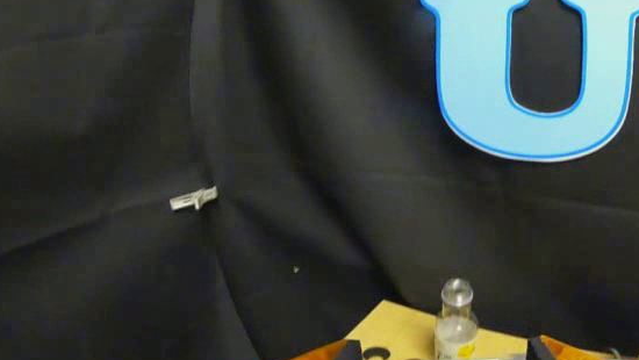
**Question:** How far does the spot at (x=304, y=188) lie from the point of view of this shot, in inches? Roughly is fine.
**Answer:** 29 inches

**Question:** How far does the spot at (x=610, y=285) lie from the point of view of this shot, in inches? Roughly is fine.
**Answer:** 17 inches

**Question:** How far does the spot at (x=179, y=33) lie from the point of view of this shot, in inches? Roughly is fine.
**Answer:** 27 inches

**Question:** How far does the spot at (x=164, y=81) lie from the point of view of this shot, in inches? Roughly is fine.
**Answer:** 28 inches

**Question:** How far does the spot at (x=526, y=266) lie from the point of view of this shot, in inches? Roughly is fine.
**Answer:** 20 inches

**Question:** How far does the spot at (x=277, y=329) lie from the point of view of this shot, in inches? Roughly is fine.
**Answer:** 35 inches

